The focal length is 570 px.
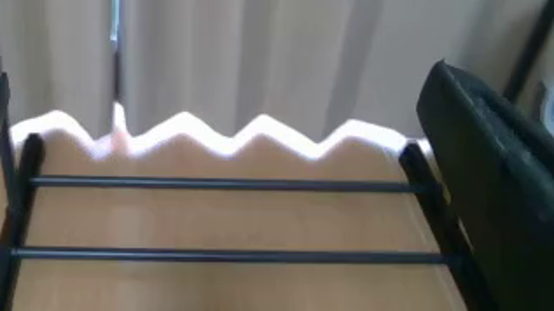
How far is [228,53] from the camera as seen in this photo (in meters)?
1.04

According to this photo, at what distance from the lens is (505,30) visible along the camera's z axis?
1.12 m

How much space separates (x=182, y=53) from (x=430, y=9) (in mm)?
453

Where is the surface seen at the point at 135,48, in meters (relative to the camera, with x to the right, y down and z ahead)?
(-0.255, -0.195, 1.000)

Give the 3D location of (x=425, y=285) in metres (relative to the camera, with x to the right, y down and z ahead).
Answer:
(0.232, 0.207, 0.999)

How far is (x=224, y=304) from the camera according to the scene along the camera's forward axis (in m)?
0.91

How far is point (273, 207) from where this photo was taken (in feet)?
3.54

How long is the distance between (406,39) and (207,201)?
0.48 m

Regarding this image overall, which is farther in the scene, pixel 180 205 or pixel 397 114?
pixel 397 114

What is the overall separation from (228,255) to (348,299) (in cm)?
20.0

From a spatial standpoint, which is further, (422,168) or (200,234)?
(422,168)

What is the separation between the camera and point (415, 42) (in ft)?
3.66

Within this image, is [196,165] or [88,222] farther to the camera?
[196,165]

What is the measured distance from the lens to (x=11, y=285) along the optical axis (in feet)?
2.81

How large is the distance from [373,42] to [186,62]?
358 millimetres

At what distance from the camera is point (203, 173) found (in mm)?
1128

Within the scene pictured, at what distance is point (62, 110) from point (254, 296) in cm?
54.9

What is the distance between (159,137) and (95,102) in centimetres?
16.1

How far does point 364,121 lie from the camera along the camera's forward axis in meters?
1.26

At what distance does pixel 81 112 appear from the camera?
1.10m

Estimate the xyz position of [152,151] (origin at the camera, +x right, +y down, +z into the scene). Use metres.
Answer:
(-0.253, -0.010, 1.148)
